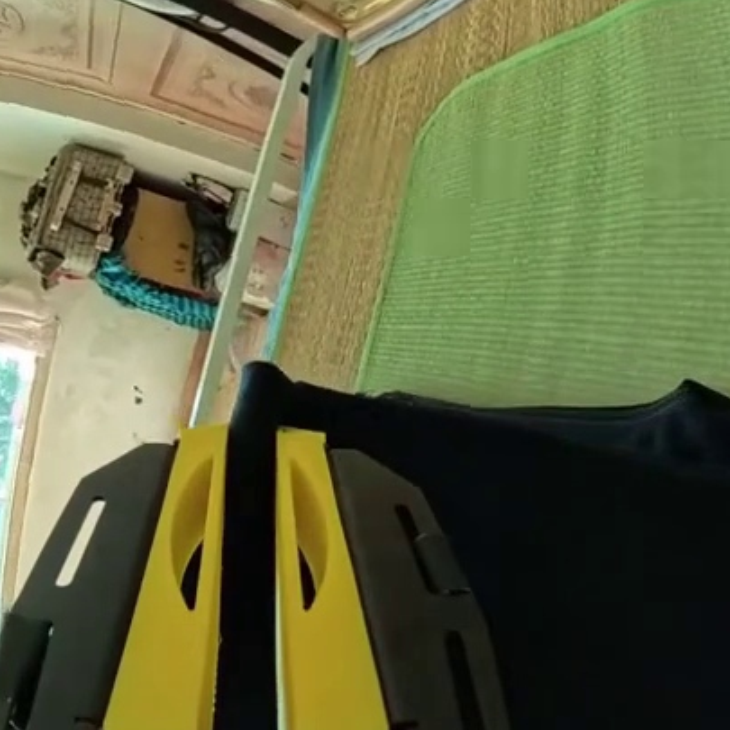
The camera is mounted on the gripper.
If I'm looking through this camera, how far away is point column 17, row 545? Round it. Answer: 245 cm.
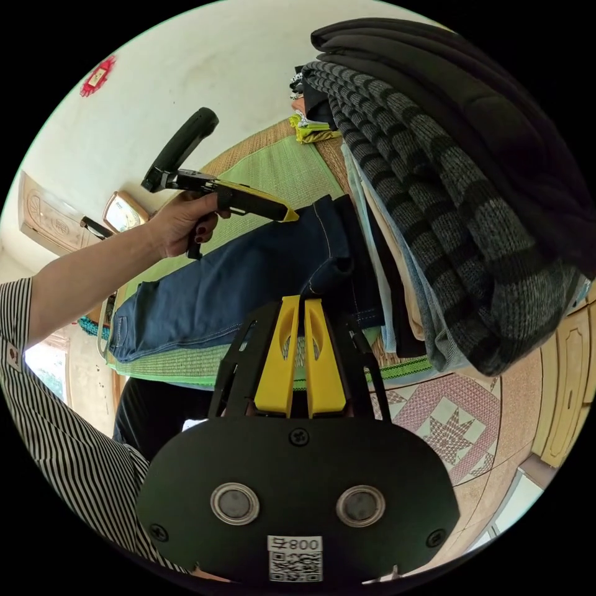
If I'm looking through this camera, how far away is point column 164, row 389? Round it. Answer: 47 cm.
